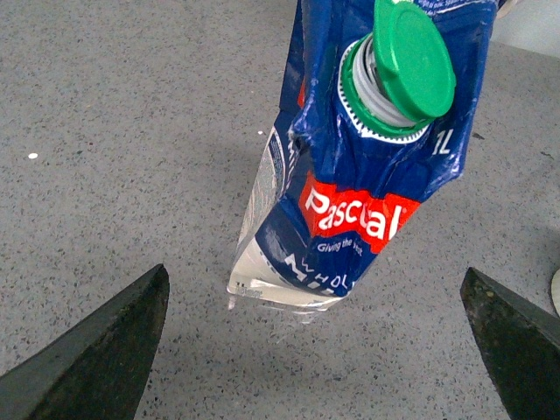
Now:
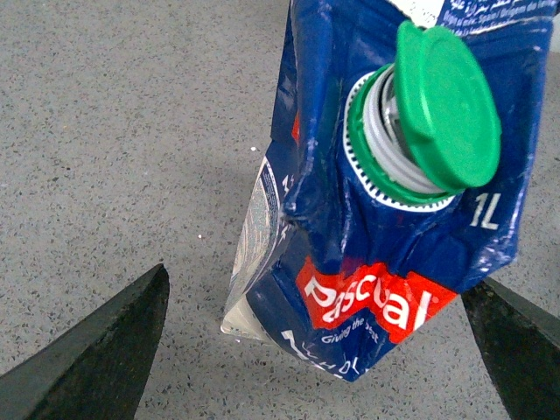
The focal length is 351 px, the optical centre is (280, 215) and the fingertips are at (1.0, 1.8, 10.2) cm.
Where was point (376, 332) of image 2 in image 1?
[361, 247]
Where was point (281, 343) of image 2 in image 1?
[284, 272]
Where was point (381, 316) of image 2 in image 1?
[364, 233]
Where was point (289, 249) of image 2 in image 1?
[294, 174]
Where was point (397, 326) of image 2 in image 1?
[377, 238]
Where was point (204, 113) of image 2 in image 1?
[215, 98]
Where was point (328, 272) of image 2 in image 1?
[323, 181]
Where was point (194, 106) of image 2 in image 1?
[207, 92]
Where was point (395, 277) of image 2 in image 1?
[375, 200]
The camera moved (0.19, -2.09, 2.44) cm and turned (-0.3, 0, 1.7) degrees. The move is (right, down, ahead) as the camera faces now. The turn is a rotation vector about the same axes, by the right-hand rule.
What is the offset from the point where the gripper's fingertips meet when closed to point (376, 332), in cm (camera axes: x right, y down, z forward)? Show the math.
Match in image 1: (361, 247)
Lens distortion: small
Corrected for the turn = (361, 247) rotated by (0.3, 0, -1.7) degrees = (362, 243)
Disparity in y = 243 - 332 = -89 px
Pixels from centre = 243 - 215 = 28 px
Depth = (focal length * move down - pixels from centre * move ahead) / disparity = (351 * (-2.09) - 28 * 2.44) / (-89) = (-733.59 - 68.32) / (-89) = -801.91 / (-89) = 9.0 cm
Right of the camera = (x - centre x) * depth / focal length = (376 - 280) * 9.0 / 351 = 2.5 cm
Down from the camera = (y - centre y) * depth / focal length = (332 - 215) * 9.0 / 351 = 3.0 cm
Offset = (right, down, depth) - fingertips = (2.5, 3.0, 9.0) - (1.0, 1.8, 10.2) = (1.5, 1.2, -1.2) cm
Between the fingers? yes
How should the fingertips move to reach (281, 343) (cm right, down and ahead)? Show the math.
Match in image 1: (284, 272)
Lens distortion: small
Corrected for the turn = (284, 272) rotated by (0.3, 0, -1.7) degrees = (286, 270)
Disparity in y = 270 - 343 = -73 px
Pixels from centre = 270 - 215 = 55 px
Depth = (focal length * move down - pixels from centre * move ahead) / disparity = (351 * (-2.09) - 55 * 2.44) / (-73) = (-733.59 - 134.2) / (-73) = -867.79 / (-73) = 11.9 cm
Right of the camera = (x - centre x) * depth / focal length = (281 - 280) * 11.9 / 351 = 0.0 cm
Down from the camera = (y - centre y) * depth / focal length = (343 - 215) * 11.9 / 351 = 4.3 cm
Offset = (right, down, depth) - fingertips = (0.0, 4.3, 11.9) - (1.0, 1.8, 10.2) = (-1.0, 2.5, 1.7) cm
Between the fingers? no
